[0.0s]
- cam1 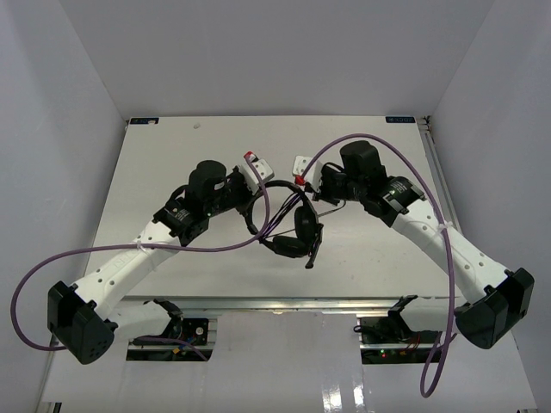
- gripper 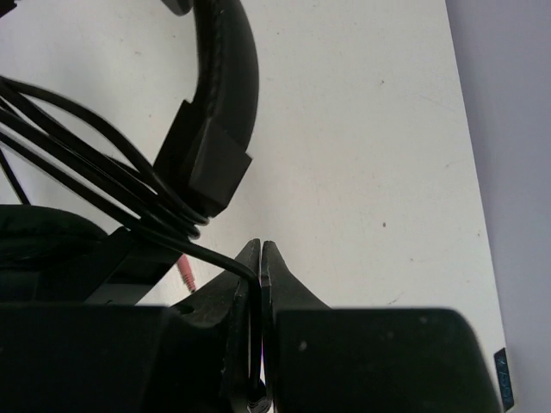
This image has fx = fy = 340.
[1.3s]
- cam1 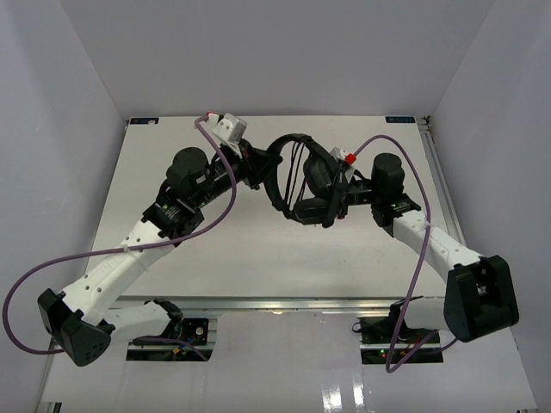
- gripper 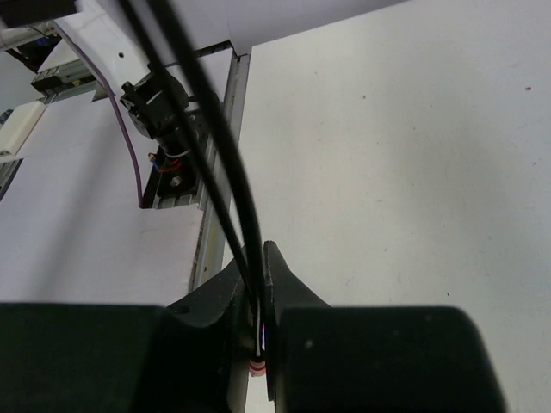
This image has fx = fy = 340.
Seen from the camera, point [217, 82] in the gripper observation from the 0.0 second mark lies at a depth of 8.7 cm.
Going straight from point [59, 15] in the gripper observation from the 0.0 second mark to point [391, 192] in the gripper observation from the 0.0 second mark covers 44.3 cm.
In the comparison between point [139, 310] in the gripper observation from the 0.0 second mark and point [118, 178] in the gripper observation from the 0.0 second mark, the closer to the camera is point [139, 310] in the gripper observation from the 0.0 second mark.
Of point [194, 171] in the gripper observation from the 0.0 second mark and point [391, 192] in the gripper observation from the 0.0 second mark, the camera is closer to point [194, 171] in the gripper observation from the 0.0 second mark.
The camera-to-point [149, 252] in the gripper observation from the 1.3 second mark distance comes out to 48.1 cm.
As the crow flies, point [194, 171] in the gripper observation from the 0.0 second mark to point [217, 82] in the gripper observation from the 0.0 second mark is 2.4 cm.
